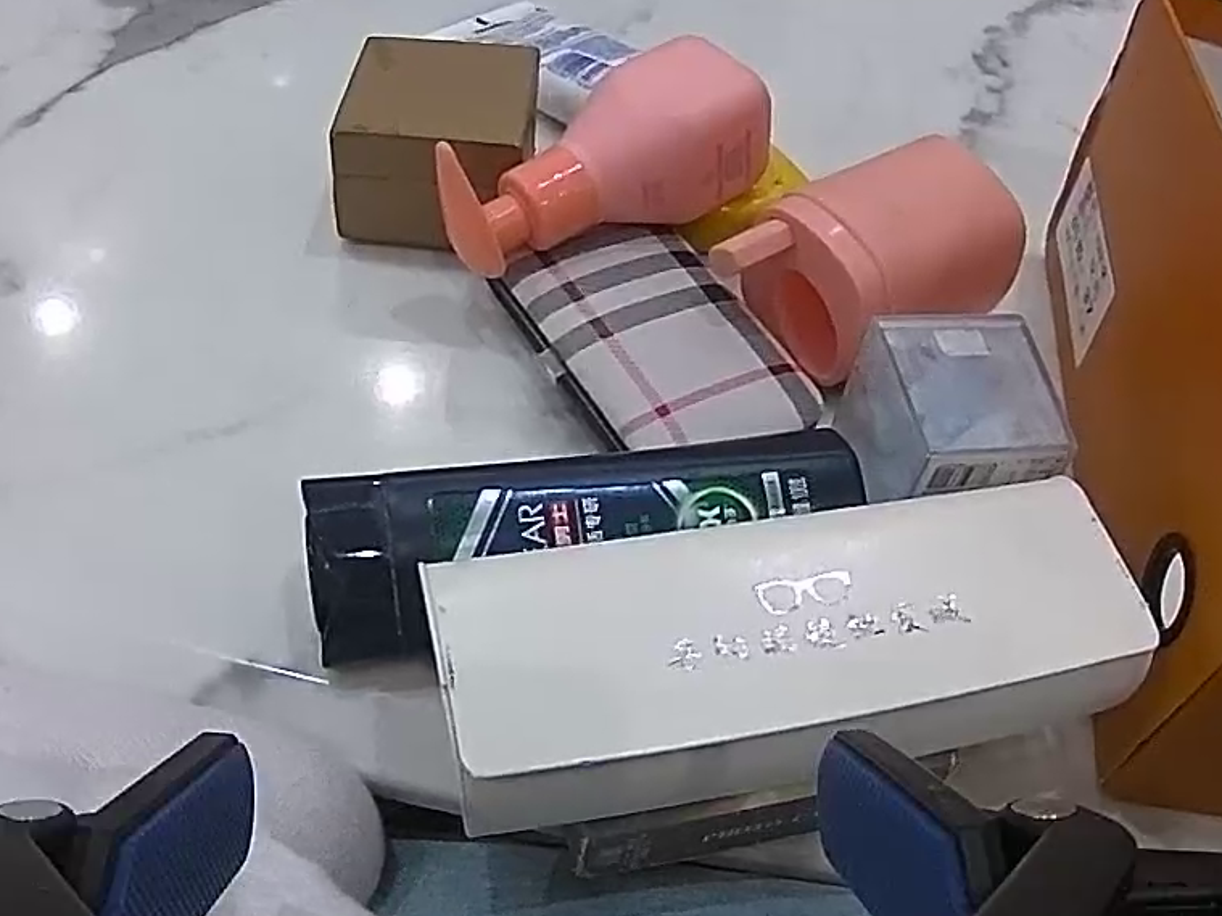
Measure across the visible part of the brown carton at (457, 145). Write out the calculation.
Actual size ≈ 6.2 cm
Opposite edges: (328, 138), (531, 150)
Size in the image = √((531 − 328)² + (150 − 138)²) = 203 px
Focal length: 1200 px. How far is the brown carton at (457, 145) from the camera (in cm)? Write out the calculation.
Distance from the camera = focal length × actual size / size in the image = 1200 × 6.2 / 203 = 36.7 cm
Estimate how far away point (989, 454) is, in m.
0.294
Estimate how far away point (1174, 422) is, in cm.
27.5
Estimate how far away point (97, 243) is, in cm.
38.4
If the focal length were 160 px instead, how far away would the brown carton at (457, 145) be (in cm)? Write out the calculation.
Distance from the camera = focal length × actual size / size in the image = 160 × 6.2 / 203 = 4.9 cm
